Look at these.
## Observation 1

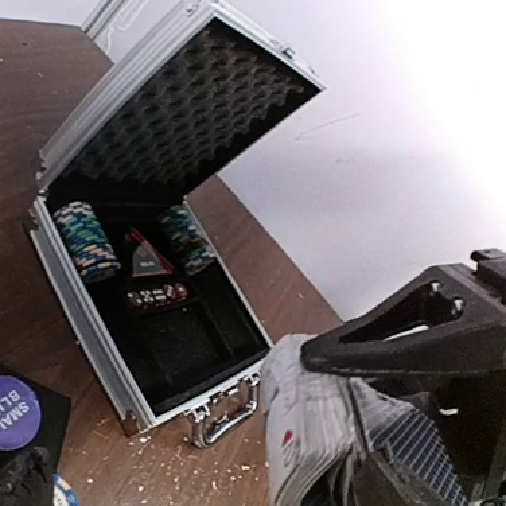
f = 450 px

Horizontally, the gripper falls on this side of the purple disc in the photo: right
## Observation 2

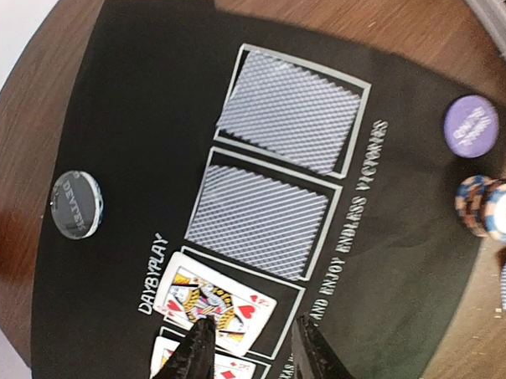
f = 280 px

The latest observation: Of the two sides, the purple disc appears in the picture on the right.
